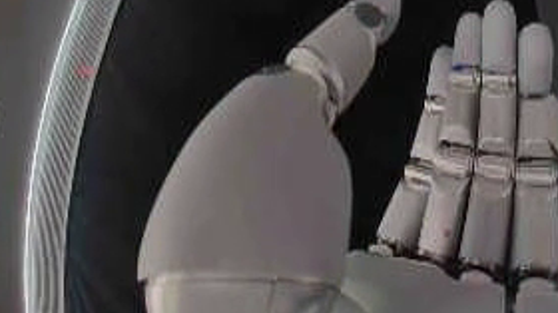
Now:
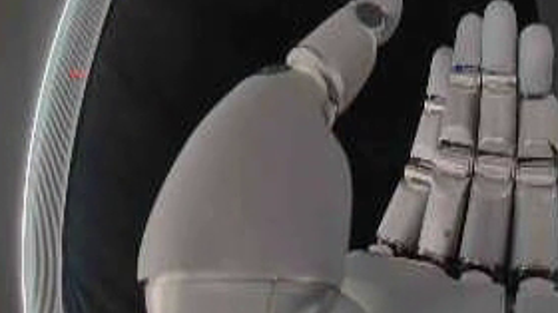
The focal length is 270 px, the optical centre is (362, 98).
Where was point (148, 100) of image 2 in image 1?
[154, 103]
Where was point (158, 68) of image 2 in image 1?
[165, 72]
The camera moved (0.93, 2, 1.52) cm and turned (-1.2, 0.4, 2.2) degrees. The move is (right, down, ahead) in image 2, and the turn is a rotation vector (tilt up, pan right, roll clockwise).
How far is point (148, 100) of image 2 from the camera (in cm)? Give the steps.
Match in image 1: (154, 103)
Lens distortion: too large to triangulate
Depth by eye ≈ 79.2 cm
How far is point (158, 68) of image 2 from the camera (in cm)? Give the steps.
Match in image 1: (165, 72)
Lens distortion: too large to triangulate
Depth by eye ≈ 82.3 cm
